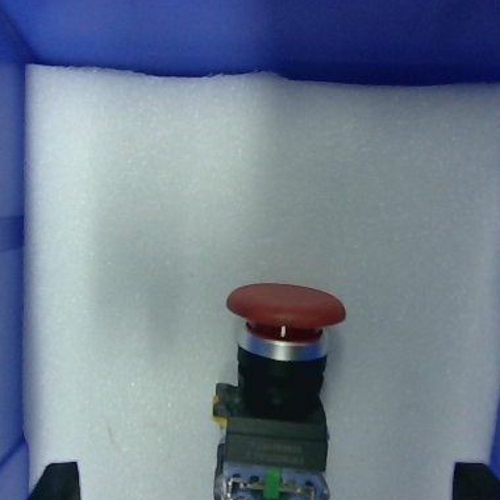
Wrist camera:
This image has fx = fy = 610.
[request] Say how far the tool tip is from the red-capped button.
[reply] 1.9 inches away.
